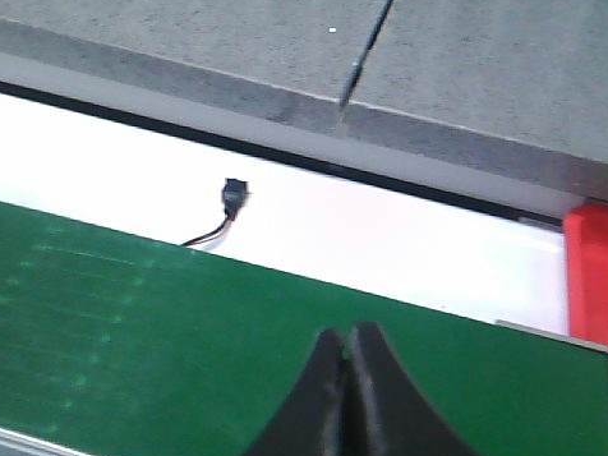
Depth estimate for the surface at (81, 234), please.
43.5 cm from the camera.

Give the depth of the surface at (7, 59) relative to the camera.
I'd estimate 60.7 cm.

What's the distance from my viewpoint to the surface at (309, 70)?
The camera is 53.2 cm from the surface at (309, 70).

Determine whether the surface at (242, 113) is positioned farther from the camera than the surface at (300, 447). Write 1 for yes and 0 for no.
1

